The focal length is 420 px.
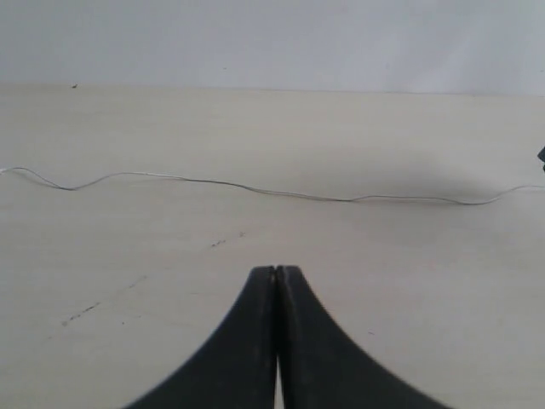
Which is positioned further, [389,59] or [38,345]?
[389,59]

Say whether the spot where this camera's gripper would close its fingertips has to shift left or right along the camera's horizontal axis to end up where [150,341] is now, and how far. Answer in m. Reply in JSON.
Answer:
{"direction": "left", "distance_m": 0.087}

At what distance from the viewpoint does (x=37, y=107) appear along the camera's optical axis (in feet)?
1.922

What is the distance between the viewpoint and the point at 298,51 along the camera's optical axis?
63.8 cm

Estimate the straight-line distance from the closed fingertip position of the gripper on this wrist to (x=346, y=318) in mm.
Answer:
218

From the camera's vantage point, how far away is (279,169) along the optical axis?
1.584 feet

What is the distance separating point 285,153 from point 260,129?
68 mm

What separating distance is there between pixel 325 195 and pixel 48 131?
0.357 metres

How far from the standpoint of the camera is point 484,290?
13.64 inches

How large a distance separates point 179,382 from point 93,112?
0.578 meters

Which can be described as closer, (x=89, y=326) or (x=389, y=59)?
(x=89, y=326)

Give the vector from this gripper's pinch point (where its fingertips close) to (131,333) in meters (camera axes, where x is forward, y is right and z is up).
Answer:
(0.183, -0.102, -0.074)

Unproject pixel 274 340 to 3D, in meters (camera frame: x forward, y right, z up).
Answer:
(0.095, 0.001, -0.035)

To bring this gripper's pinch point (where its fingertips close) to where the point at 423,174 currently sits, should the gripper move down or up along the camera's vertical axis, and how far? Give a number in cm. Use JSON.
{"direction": "up", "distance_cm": 4.5}

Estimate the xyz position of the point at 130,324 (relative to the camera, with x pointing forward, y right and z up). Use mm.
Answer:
(309, -103, -102)

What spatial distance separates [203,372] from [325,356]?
0.82 inches

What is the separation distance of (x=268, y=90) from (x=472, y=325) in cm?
46.0

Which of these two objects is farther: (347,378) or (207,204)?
(207,204)

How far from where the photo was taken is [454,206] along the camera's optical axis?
1.438 feet

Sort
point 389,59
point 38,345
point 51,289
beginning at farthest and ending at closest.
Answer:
point 389,59, point 51,289, point 38,345

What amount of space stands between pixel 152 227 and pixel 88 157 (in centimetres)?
15.5

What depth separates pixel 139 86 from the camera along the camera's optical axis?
659 mm

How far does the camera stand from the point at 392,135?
0.562 meters

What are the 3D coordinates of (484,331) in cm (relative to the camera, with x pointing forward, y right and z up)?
(31.4, 15.8, -10.8)

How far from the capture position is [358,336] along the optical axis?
306 millimetres

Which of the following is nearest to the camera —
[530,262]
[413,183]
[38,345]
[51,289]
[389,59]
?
[38,345]

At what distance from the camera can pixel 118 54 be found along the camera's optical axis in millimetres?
630
